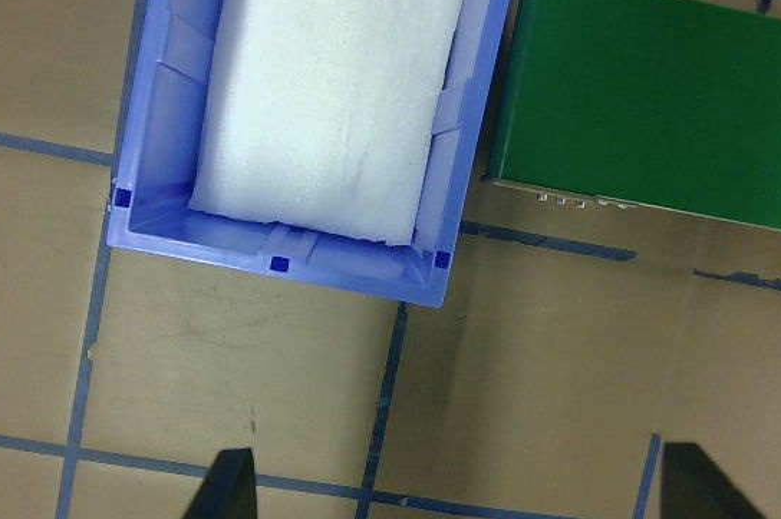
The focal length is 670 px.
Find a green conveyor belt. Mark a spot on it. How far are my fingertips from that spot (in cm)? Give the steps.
Where the fingertips would meet: pixel (453, 463), depth: about 16.0 cm
Green conveyor belt: pixel (648, 96), depth: about 47.2 cm
Ahead = object depth - fingertip depth = 47.2 - 16.0 = 31.2 cm
Right of the fingertips: about 16.2 cm
Down from the fingertips: about -14.8 cm
Straight-line distance = sqrt(ahead^2 + right^2 + down^2) = sqrt(31.2^2 + 16.2^2 + (-14.8)^2) = 38.1 cm
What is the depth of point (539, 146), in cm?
46.7
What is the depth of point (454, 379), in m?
0.556
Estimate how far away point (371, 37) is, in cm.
48.9
